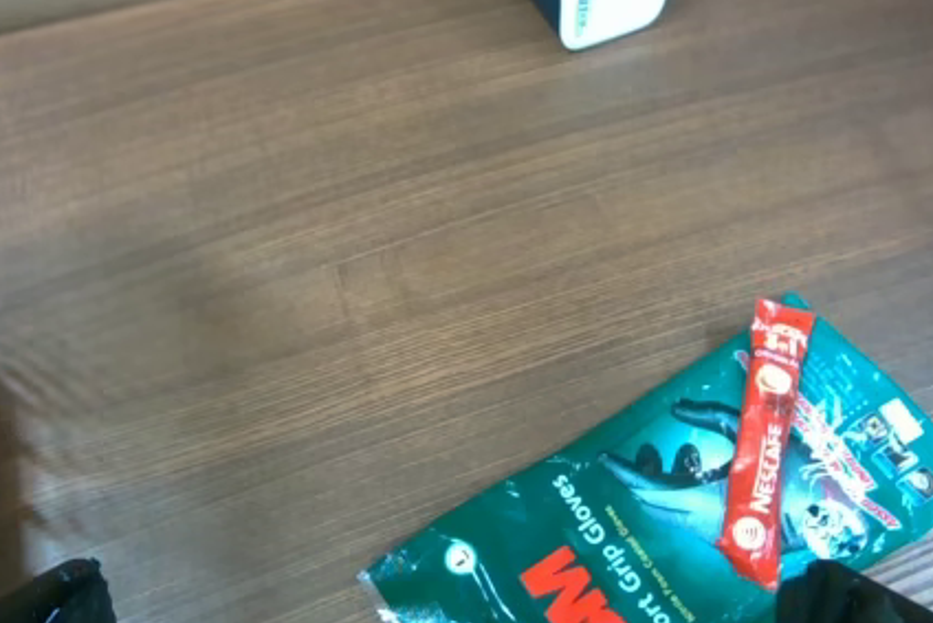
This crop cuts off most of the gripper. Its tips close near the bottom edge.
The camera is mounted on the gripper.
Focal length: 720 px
To reach the green foil pouch at (575, 617), the hand has to go right.
To reach the red packet at (751, 538), the hand has to go right.
The z-distance from the camera to the red packet at (751, 538) is 343 mm.
